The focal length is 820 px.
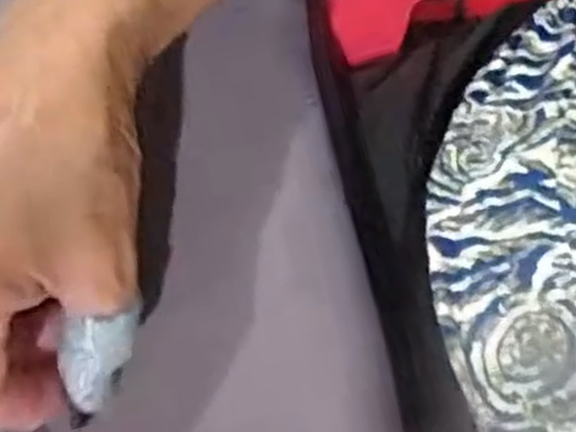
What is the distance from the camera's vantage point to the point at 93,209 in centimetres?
24.8

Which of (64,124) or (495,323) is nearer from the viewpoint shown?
(64,124)

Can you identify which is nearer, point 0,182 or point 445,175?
point 0,182

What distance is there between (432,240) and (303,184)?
56mm

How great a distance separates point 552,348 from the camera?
11.21 inches

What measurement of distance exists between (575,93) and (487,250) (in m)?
0.069

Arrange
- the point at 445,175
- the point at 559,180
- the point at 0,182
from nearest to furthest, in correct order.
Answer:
the point at 0,182, the point at 559,180, the point at 445,175

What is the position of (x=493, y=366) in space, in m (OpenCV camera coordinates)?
(0.075, 0.054, 0.304)

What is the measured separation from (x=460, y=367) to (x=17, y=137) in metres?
0.175

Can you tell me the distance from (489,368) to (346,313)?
0.184 ft

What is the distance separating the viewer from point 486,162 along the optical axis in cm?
32.8

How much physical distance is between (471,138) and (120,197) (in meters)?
0.160

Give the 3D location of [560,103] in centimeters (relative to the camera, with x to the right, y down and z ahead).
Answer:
(10.6, -4.4, 31.3)

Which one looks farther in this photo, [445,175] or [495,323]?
[445,175]

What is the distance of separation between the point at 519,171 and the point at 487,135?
37mm

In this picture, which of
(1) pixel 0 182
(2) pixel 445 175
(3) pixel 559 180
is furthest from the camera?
(2) pixel 445 175

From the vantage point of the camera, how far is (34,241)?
0.780 feet

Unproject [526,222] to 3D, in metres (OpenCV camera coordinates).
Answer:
(0.087, 0.002, 0.297)

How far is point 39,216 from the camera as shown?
237 mm

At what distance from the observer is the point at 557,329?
282 mm

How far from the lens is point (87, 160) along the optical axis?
0.243 m

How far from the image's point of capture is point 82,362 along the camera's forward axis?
0.881 feet

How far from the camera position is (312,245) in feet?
1.040
